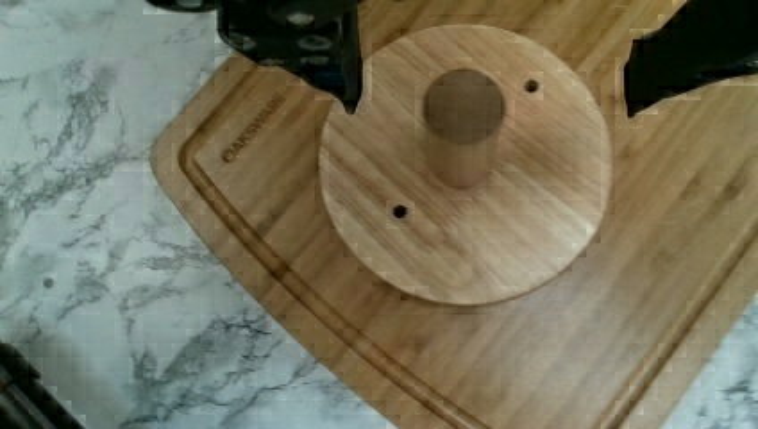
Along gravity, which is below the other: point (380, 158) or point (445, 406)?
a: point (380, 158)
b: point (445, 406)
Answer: b
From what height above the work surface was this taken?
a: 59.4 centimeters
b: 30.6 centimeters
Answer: b
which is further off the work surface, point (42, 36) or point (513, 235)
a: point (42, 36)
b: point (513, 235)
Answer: b
